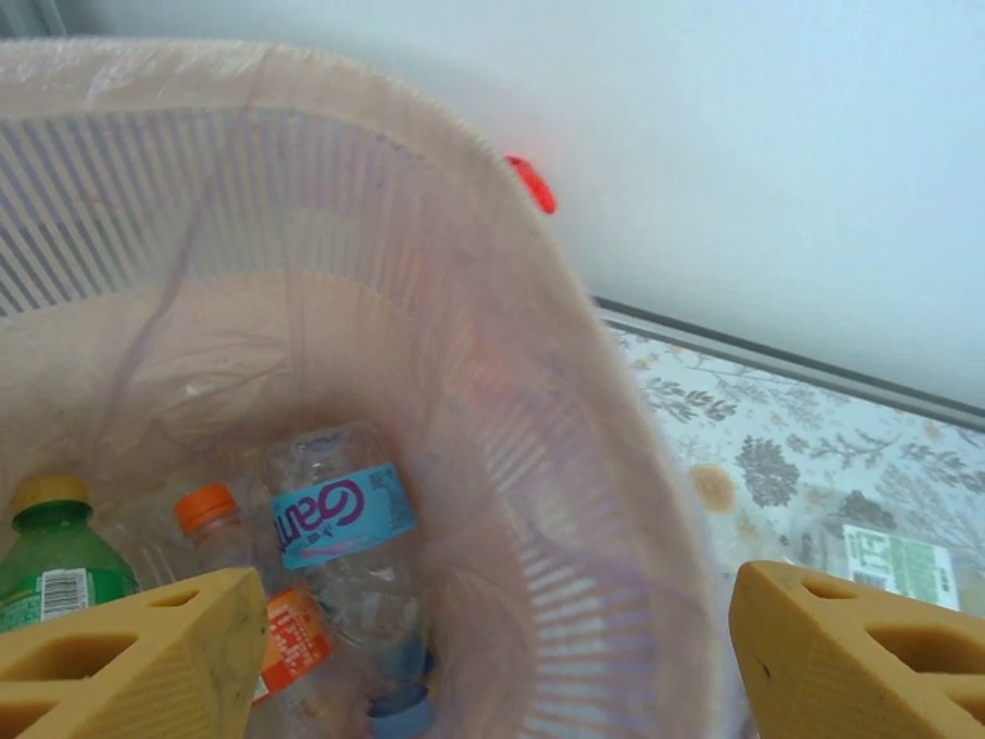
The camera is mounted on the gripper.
A box must be placed so both the yellow cap located at (x=51, y=491) and the orange cap located at (x=214, y=516) are to its left in the image. Which one should it sit just beside, the yellow cap located at (x=51, y=491) or the orange cap located at (x=214, y=516)?
1: the yellow cap 2: the orange cap
Answer: 2: the orange cap
If the gripper were lined up over the yellow cap located at (x=51, y=491) but meant to reach the orange cap located at (x=214, y=516), which way should it shift in the image, left or right?
1: left 2: right
Answer: 2: right
